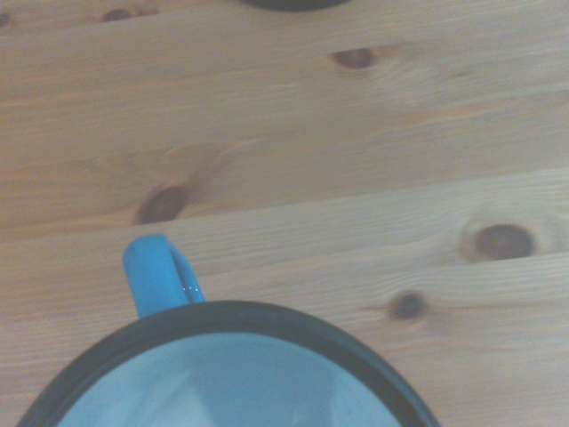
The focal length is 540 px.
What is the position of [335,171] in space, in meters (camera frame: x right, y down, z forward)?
(0.031, -0.028, 0.314)

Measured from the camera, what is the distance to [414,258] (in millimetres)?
294

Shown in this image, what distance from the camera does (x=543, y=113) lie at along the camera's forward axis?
1.011 ft

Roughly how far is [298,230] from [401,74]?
0.114 m

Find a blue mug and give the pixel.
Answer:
(234, 368)

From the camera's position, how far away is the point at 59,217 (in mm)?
327

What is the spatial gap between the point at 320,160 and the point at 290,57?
0.236ft

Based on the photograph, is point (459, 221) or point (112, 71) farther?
point (112, 71)

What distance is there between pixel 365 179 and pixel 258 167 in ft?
0.209

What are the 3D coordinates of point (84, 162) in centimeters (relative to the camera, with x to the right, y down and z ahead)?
(-12.2, -3.6, 33.4)

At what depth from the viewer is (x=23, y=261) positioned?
0.322m

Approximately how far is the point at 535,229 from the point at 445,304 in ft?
0.208

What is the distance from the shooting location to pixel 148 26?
1.161 feet

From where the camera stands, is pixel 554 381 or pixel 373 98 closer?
pixel 554 381

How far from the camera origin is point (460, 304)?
0.936 ft

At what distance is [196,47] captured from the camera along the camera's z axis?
0.346 meters

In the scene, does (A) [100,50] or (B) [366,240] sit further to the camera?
(A) [100,50]

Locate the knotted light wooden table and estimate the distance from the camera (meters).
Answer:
(373,133), 0.317 meters

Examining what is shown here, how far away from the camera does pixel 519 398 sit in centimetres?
27.0
